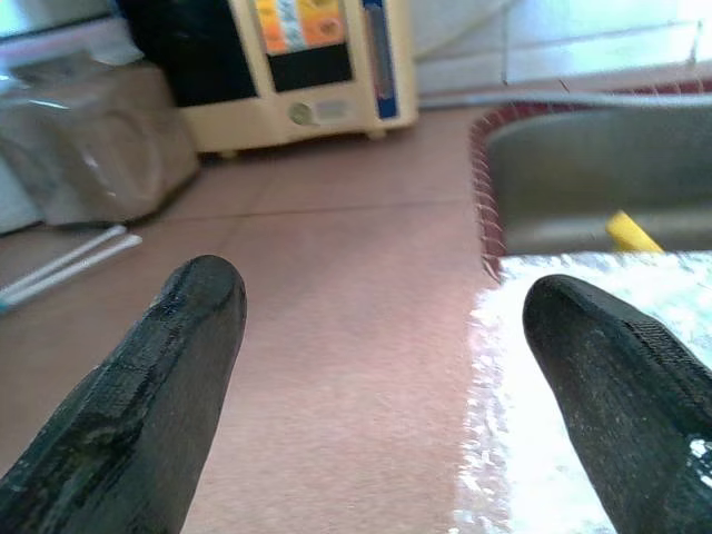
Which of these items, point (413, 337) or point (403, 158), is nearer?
point (413, 337)

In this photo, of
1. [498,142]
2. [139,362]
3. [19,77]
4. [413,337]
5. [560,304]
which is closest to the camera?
[139,362]

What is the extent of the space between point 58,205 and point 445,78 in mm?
407

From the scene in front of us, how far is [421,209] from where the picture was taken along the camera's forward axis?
32.0 centimetres

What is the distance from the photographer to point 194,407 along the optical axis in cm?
7.1

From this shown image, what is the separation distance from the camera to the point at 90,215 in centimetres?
35.7

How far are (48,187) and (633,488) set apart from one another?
407 mm

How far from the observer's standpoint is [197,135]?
0.414 metres

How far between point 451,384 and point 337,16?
11.48 inches

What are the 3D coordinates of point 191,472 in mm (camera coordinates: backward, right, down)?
(-72, -27, 33)

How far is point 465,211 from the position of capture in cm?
30.8

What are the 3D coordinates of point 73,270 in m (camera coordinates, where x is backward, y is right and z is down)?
(-0.322, -0.206, 0.002)

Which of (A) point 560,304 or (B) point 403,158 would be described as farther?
(B) point 403,158

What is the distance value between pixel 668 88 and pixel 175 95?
0.461m

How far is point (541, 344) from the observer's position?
9.5 centimetres

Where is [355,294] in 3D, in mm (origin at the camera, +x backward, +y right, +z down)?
(-256, -2, 15)

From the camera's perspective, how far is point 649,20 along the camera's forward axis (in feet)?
1.503

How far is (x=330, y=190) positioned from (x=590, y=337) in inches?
12.04

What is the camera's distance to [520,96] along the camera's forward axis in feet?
1.481

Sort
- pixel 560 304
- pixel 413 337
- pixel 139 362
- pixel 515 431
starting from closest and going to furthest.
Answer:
pixel 139 362 → pixel 560 304 → pixel 515 431 → pixel 413 337

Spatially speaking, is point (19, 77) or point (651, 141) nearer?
point (19, 77)

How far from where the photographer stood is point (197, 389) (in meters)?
0.072

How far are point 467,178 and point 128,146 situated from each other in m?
0.259
